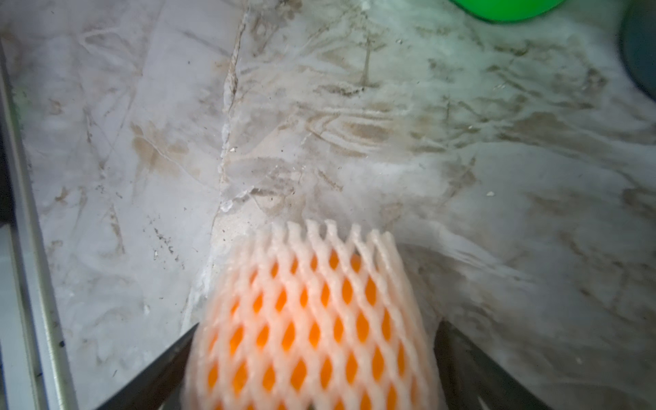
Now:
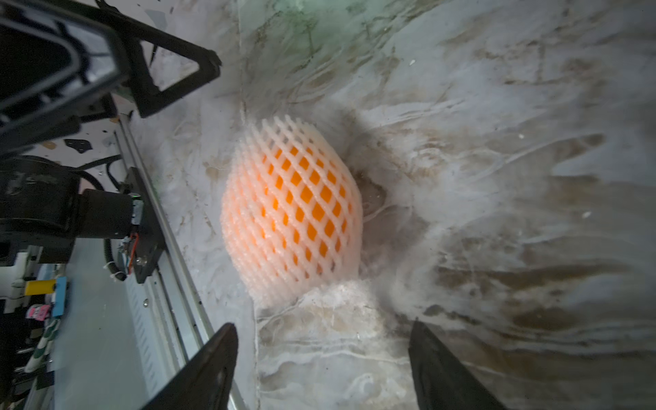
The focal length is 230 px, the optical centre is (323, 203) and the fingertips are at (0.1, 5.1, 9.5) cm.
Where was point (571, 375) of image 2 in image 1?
out of view
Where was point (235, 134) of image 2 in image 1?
[205, 116]
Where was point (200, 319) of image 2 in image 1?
[55, 374]
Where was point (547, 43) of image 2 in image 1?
[631, 275]
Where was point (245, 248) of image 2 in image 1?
out of view
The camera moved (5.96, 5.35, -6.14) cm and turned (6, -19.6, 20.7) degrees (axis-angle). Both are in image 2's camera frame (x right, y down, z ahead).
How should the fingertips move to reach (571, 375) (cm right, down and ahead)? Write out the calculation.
In image 1: out of view, so can't triangulate
Depth by eye ≈ 9.1 cm
Right of the camera ≈ 9.8 cm
Down from the camera ≈ 6.4 cm
Offset = (right, down, depth) - fingertips = (9.8, 6.4, 9.1) - (0.1, 5.1, 9.5) = (9.7, 1.3, -0.4) cm
Between the fingers? no
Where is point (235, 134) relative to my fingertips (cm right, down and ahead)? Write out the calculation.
In image 1: (205, 116)
Lens distortion: small
With the camera's turn undone = (205, 116) rotated by (-6, 19.6, -20.7) degrees = (277, 178)
Disparity in y = 178 - 134 = 44 px
Pixels from centre = 178 - 203 = -25 px
Depth = (focal length * move down - pixels from centre * move ahead) / disparity = (230 * 5.35 - (-25) * (-6.14)) / 44 = (1230.5 - 153.5) / 44 = 1077 / 44 = 24.5 cm
Right of the camera ≈ -9.4 cm
Down from the camera ≈ -6.9 cm
Offset = (right, down, depth) - fingertips = (-9.4, -6.9, 24.5) - (0.1, 5.1, 9.5) = (-9.5, -12.0, 15.0) cm
Between the fingers? no
